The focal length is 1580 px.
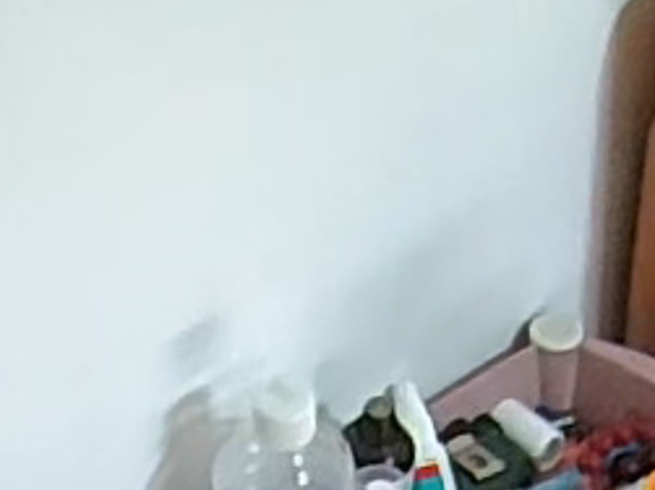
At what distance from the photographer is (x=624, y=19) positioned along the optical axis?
883 mm

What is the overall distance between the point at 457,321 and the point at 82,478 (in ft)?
0.90

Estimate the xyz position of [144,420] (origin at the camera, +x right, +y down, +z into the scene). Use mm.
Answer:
(-88, 85, 764)

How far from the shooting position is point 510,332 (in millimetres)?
943

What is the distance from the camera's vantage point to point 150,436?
0.77 metres

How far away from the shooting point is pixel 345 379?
0.87 m

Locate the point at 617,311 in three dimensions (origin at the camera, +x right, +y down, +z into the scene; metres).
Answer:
(0.182, 0.042, 0.985)

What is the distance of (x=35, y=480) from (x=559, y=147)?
0.37m

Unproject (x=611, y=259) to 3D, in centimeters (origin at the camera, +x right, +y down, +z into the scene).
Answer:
(17.5, 0.9, 96.4)

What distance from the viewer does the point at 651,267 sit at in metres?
0.95

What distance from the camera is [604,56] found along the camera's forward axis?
2.914ft

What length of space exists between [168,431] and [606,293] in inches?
12.85

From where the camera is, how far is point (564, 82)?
0.90m

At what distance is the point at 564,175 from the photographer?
0.92 m

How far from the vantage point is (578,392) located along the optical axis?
95.6 cm
